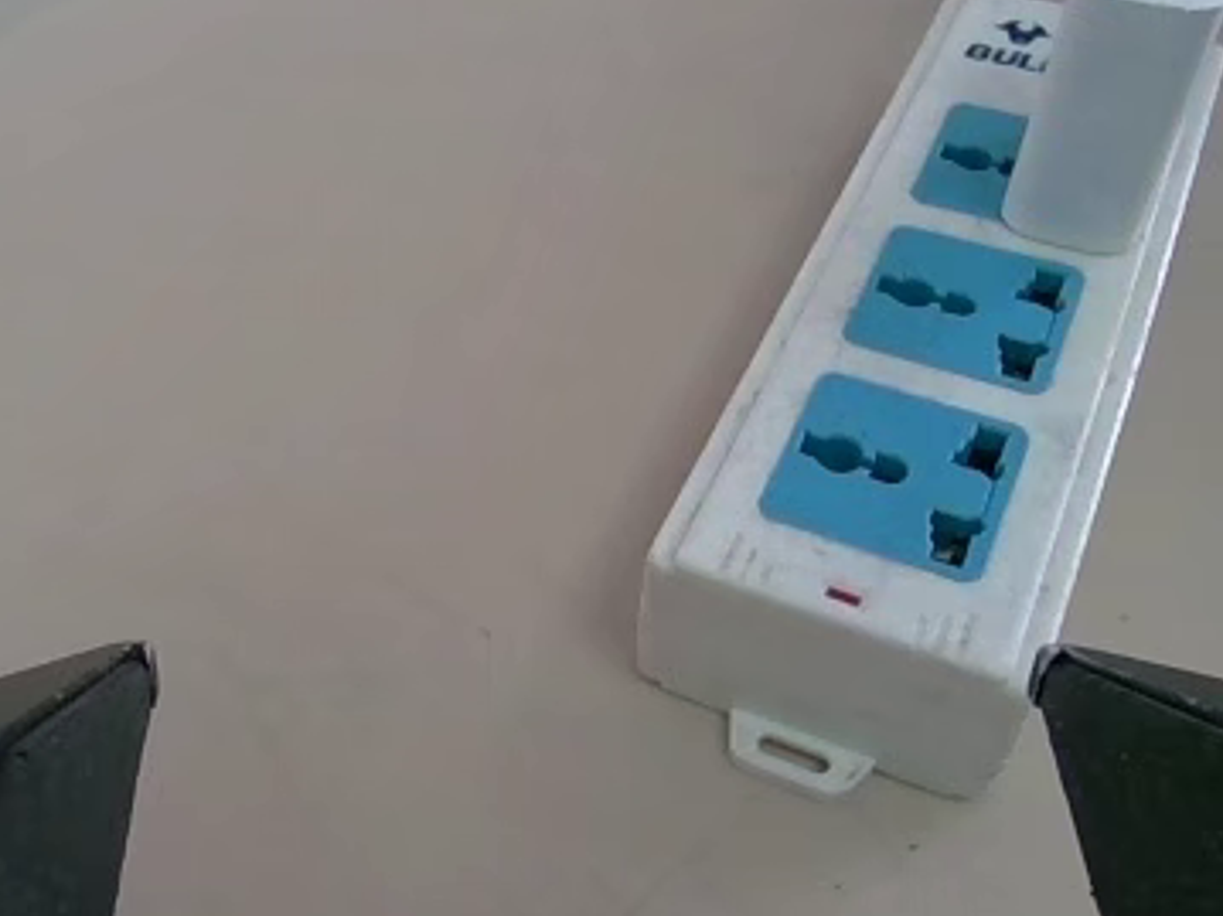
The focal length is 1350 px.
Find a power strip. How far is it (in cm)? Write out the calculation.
Location: (860, 570)
Edges: (768, 338), (1107, 451)
Apparent size = sqrt((1107 - 768)^2 + (451 - 338)^2) = 357 px
Real size ≈ 5.6 cm
Distance = focal length * real size / apparent size = 1350 * 5.6 / 357 = 21.2 cm
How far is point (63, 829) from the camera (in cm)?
8.3
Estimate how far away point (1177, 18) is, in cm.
19.8
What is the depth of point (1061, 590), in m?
0.190
